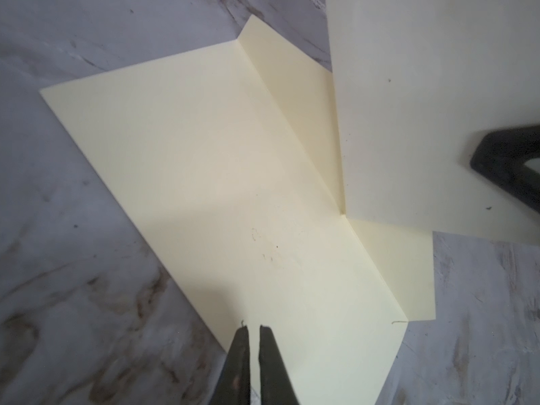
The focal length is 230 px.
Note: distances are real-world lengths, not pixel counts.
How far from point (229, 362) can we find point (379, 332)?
0.124 meters

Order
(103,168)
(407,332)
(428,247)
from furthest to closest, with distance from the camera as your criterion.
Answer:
(407,332) → (428,247) → (103,168)

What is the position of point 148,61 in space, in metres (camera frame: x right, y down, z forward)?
(-0.062, -0.067, 0.114)

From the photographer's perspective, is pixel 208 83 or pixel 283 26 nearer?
pixel 208 83

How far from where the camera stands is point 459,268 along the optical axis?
0.233 m

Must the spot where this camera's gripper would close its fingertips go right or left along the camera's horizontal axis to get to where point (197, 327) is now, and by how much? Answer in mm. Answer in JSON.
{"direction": "left", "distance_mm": 25}

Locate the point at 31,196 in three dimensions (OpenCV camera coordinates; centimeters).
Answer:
(-8.8, -0.2, 7.8)

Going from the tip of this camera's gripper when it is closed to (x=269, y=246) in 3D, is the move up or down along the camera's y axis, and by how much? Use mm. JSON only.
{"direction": "up", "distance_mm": 32}

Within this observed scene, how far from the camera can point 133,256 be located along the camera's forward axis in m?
0.090

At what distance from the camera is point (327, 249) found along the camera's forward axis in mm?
146

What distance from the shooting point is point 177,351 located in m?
0.090

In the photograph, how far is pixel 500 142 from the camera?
97mm

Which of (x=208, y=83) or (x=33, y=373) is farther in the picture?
(x=208, y=83)

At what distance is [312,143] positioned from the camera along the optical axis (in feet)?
0.500

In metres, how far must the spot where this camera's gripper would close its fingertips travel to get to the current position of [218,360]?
0.021

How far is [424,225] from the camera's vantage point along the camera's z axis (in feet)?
0.437

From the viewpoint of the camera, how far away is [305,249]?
0.449 ft

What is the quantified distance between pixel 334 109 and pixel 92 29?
12.7 cm

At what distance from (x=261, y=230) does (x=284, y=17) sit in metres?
0.158

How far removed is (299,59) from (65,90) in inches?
4.60

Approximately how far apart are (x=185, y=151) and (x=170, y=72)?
42mm

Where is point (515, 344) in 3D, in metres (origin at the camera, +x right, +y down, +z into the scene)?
(0.271, 0.146, 0.261)

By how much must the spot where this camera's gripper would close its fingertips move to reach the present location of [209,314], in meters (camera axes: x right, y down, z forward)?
(-0.021, -0.007, 0.008)

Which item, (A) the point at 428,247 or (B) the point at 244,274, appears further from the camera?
(A) the point at 428,247

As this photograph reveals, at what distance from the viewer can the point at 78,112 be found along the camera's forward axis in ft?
0.303

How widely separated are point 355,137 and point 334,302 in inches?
3.59

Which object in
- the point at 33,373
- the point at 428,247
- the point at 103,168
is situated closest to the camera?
the point at 33,373
